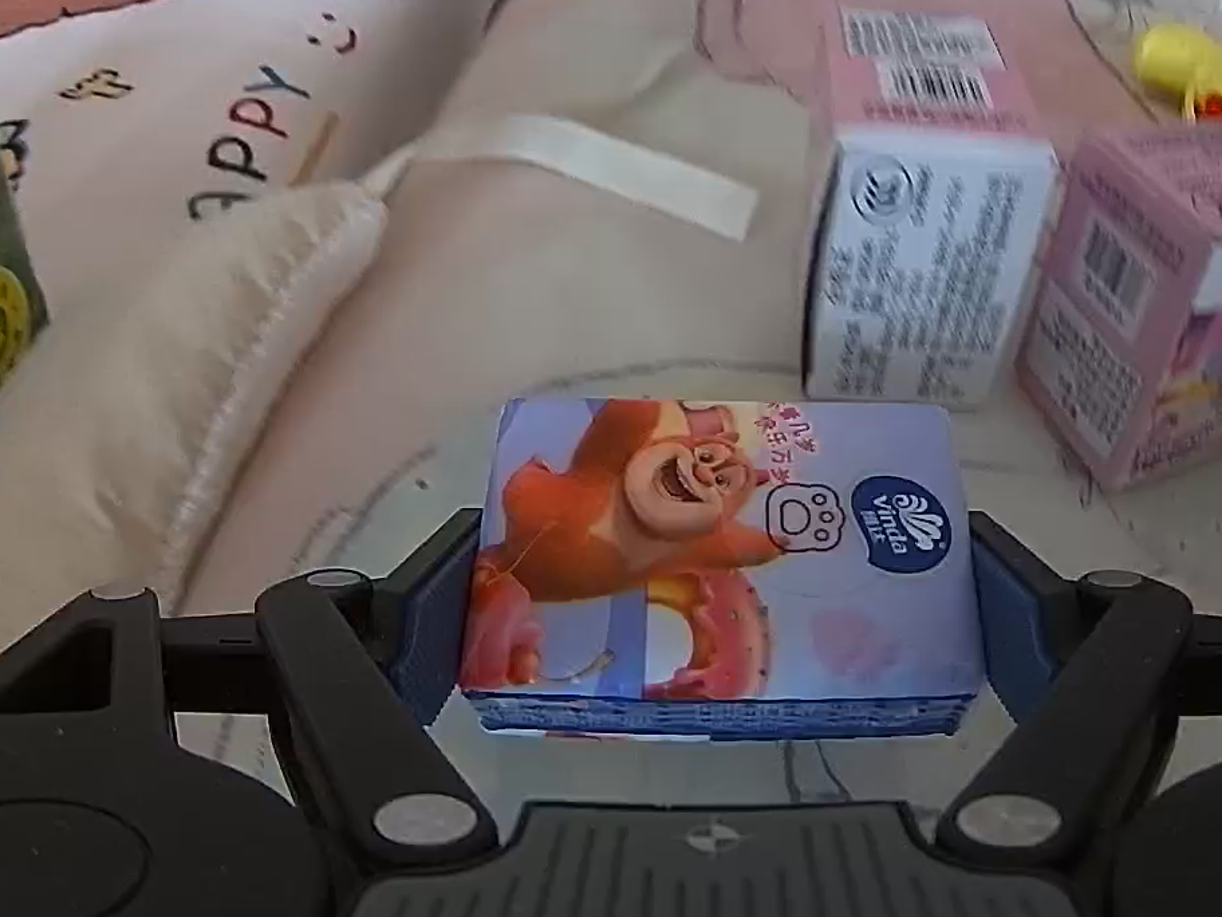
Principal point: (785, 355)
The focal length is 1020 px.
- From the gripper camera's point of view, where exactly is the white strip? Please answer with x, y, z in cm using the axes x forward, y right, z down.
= (33.4, -3.6, -6.0)
